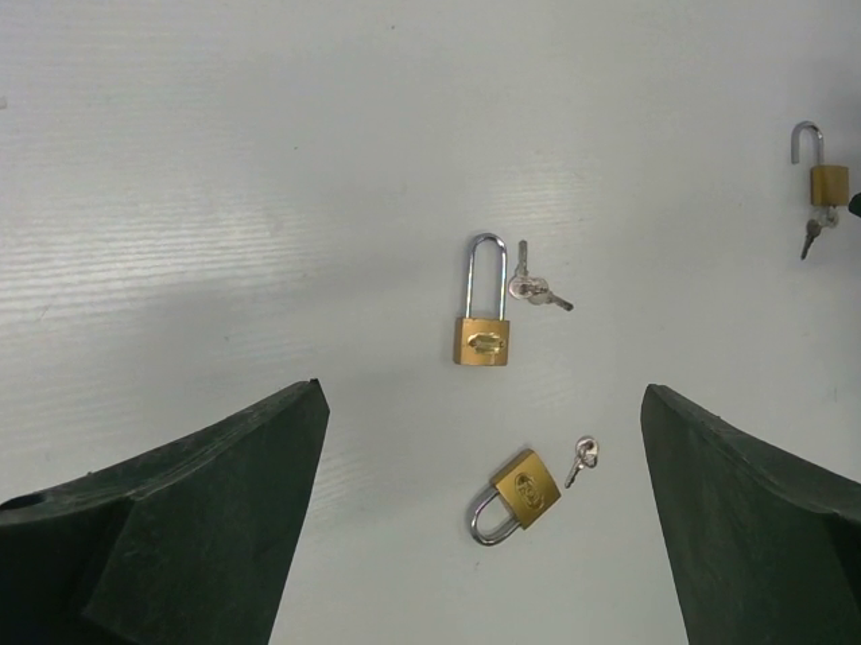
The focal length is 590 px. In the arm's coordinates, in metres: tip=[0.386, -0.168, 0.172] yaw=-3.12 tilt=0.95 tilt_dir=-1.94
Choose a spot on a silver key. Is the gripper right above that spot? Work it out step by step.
Silver key: at (589, 446)
Where the gripper would land: (344, 349)
Error right in the picture ≈ 0.155 m
Error up in the picture ≈ -0.067 m
Picture right, in the arm's axes = (cos(yaw), sin(yaw)) = (cos(-3.12), sin(-3.12)) = (-1.000, -0.022)
Picture up, in the arm's axes = (-sin(yaw), cos(yaw)) = (0.022, -1.000)
Move = error right × picture right + error up × picture up = 0.155 × (-1.000, -0.022) + (-0.067) × (0.022, -1.000) = (-0.156, 0.064) m
Target = tip + move = (0.386, -0.168) + (-0.156, 0.064) = (0.230, -0.104) m
Distance to move = √((-0.156)² + 0.064²) = 0.169 m
Lined up (within 0.02 m)? 0.169 ≥ 0.02, so no
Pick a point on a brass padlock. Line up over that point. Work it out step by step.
Brass padlock: at (526, 489)
Where the gripper would land: (344, 349)
Error right in the picture ≈ 0.102 m
Error up in the picture ≈ -0.084 m
Picture right, in the arm's axes = (cos(yaw), sin(yaw)) = (cos(-3.12), sin(-3.12)) = (-1.000, -0.022)
Picture up, in the arm's axes = (-sin(yaw), cos(yaw)) = (0.022, -1.000)
Move = error right × picture right + error up × picture up = 0.102 × (-1.000, -0.022) + (-0.084) × (0.022, -1.000) = (-0.104, 0.082) m
Target = tip + move = (0.386, -0.168) + (-0.104, 0.082) = (0.282, -0.086) m
Distance to move = √((-0.104)² + 0.082²) = 0.132 m
Lined up already (within 0.02 m)? 0.132 ≥ 0.02, so no
